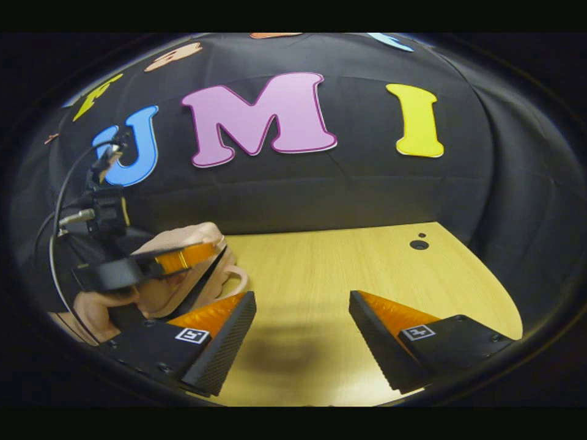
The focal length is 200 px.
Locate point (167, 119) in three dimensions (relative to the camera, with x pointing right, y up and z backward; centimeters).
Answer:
(-36.8, 33.5, -39.9)

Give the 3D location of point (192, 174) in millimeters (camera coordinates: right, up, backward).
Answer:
(-288, 149, -484)

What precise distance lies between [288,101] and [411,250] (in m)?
0.528

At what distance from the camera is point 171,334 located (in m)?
0.065

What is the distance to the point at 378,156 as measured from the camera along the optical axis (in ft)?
1.430

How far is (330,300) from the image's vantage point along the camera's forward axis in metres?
0.343

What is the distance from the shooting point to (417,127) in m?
0.380

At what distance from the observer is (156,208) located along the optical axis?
1.810 feet

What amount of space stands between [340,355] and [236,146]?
0.547 metres

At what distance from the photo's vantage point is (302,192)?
512mm

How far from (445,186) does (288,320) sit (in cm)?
60.0

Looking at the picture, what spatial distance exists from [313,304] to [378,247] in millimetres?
254

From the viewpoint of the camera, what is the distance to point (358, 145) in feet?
1.396

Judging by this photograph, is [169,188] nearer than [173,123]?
No

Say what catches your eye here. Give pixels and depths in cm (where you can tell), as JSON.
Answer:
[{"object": "black cloth wall", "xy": [332, 195], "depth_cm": 51.3}, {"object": "cable", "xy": [55, 232]}, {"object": "suitcase", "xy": [191, 283]}]

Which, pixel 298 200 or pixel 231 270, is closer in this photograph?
pixel 231 270

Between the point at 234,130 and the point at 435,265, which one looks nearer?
the point at 435,265

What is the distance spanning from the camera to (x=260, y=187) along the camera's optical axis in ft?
1.662
